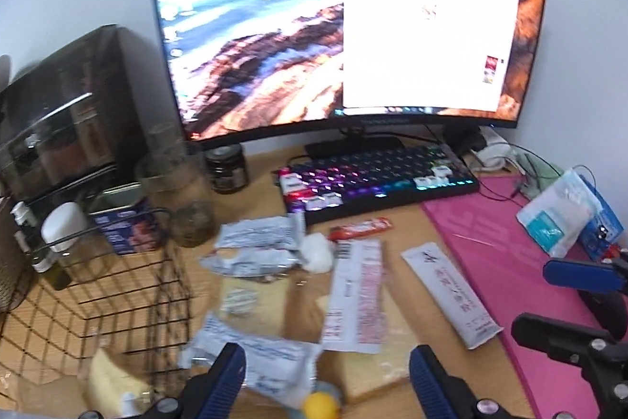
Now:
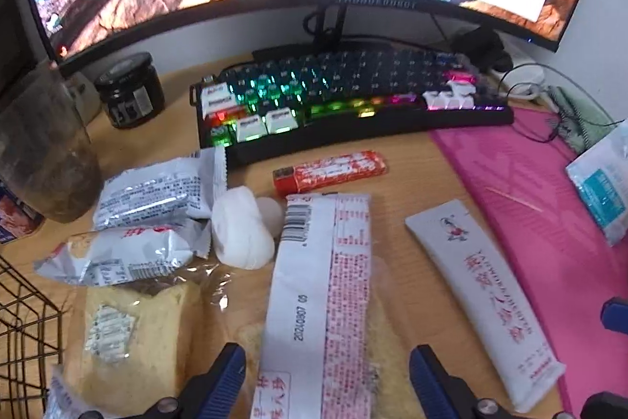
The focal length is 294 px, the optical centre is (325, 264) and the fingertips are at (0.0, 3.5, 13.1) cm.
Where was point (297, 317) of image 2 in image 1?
[346, 288]
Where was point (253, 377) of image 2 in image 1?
[323, 316]
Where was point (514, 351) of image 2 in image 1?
[463, 316]
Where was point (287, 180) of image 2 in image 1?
[337, 232]
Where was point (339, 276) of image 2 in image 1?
[366, 273]
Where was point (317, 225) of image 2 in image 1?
[355, 252]
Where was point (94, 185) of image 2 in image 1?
[213, 226]
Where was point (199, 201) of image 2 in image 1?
[291, 240]
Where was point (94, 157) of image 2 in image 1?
[213, 209]
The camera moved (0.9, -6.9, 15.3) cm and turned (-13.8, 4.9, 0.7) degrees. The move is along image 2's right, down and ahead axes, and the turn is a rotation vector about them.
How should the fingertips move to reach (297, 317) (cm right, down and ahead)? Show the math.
Match in image 1: (346, 288)
Lens distortion: small
With the camera's turn undone = (346, 288) rotated by (13.8, -4.9, -0.7) degrees = (321, 217)
Shift in y = 217 − 317 = -100 px
Pixels from centre = 217 − 264 = -47 px
Depth = (focal length × move down − pixels from centre × move ahead) ÷ shift = (294 × (-6.9) − (-47) × 15.3) ÷ (-100) = (-2028.6 − (-719.1)) ÷ (-100) = -1309.5 ÷ (-100) = 13.1 cm
Right of the camera = (x − centre x) × depth ÷ focal length = (297 − 325) × 13.1 ÷ 294 = -1.2 cm
Down from the camera = (y − centre y) × depth ÷ focal length = (317 − 264) × 13.1 ÷ 294 = 2.4 cm
Offset = (right, down, depth) − fingertips = (-1.2, 2.4, 13.1) − (0.0, 3.5, 13.1) = (-1.2, -1.1, 0.0) cm
Between the fingers? maybe
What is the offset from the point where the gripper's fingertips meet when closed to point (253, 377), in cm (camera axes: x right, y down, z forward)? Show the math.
Match in image 1: (323, 316)
Lens distortion: small
With the camera's turn undone = (323, 316) rotated by (13.8, -4.9, -0.7) degrees = (298, 245)
Shift in y = 245 − 377 = -132 px
Pixels from centre = 245 − 264 = -19 px
Depth = (focal length × move down − pixels from centre × move ahead) ÷ shift = (294 × (-6.9) − (-19) × 15.3) ÷ (-132) = (-2028.6 − (-290.7)) ÷ (-132) = -1737.9 ÷ (-132) = 13.2 cm
Right of the camera ≈ -3.5 cm
Down from the camera ≈ 5.4 cm
Offset = (right, down, depth) − fingertips = (-3.5, 5.4, 13.2) − (0.0, 3.5, 13.1) = (-3.5, 1.9, 0.1) cm
Between the fingers? no
